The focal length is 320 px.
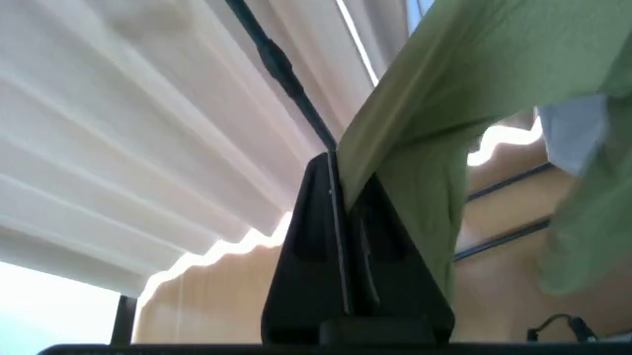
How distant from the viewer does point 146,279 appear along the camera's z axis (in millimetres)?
1557

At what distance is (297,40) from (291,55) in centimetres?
3.9

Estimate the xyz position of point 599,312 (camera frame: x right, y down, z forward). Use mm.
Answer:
(741, 338, 800)

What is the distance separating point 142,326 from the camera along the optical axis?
156.7 cm

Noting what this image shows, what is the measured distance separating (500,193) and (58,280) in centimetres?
171.8

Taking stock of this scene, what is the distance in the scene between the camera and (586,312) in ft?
2.659

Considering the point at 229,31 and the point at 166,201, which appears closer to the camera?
the point at 229,31

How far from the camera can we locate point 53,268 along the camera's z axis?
1287 mm

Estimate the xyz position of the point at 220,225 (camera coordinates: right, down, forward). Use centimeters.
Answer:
(-36.8, 19.2, 133.3)

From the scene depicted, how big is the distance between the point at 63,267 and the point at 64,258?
7.7 cm

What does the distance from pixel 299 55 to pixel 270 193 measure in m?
0.576

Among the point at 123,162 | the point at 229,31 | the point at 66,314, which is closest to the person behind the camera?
the point at 229,31

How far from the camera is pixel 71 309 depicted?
1.325 metres

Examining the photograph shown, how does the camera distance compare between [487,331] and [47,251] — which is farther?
[47,251]

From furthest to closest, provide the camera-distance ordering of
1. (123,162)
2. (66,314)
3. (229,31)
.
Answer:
1. (66,314)
2. (123,162)
3. (229,31)

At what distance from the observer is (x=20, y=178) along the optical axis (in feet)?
2.977

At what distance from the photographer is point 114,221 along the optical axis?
1.152 meters

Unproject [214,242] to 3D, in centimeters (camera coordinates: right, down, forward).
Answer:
(-42.2, 28.1, 143.1)

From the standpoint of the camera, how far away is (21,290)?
118.2cm

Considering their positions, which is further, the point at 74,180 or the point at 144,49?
the point at 74,180

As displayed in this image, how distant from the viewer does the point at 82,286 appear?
1.391m

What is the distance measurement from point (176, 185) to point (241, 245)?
1.760 ft

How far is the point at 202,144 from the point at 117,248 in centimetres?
68.1
